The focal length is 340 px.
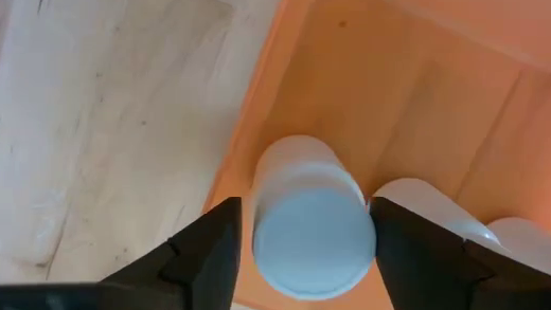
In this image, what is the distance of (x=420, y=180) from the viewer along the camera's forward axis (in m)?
0.169

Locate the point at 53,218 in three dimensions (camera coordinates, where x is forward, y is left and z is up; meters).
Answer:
(0.172, 0.110, -0.032)

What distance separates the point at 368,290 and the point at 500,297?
5.73 inches

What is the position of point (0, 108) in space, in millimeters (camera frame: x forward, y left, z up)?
(159, 126, 21)

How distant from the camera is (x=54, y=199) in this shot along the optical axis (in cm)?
16.9

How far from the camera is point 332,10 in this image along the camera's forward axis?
0.152 m

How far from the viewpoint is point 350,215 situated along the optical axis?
0.092m

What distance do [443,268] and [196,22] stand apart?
0.446ft

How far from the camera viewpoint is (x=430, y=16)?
15.3 centimetres

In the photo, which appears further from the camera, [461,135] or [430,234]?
[461,135]

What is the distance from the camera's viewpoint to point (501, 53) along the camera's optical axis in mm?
157

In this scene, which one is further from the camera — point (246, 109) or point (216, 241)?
point (246, 109)

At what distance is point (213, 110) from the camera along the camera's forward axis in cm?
16.1

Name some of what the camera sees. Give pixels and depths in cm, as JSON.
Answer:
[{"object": "pill bottle", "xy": [313, 232], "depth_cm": 9.2}, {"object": "basket", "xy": [442, 94], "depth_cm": 16.1}]

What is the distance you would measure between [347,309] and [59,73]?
0.608ft

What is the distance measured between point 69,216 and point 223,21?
0.397 feet

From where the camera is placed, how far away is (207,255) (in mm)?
72

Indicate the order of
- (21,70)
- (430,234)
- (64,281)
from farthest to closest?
1. (64,281)
2. (21,70)
3. (430,234)
